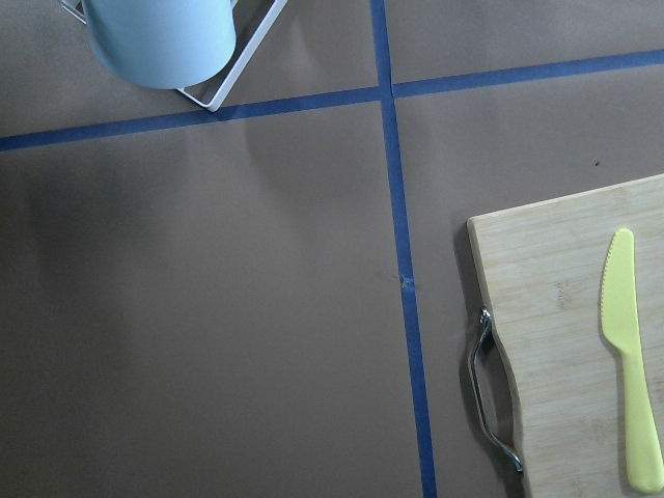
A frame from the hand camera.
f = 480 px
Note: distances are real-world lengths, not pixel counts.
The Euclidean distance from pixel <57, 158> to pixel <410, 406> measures 0.30 m.
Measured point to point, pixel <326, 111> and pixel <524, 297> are 0.18 m apart.
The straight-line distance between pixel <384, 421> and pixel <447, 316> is 0.08 m.
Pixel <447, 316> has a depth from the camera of 0.33 m.
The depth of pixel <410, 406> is 0.33 m.
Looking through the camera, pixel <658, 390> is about 0.31 m away.
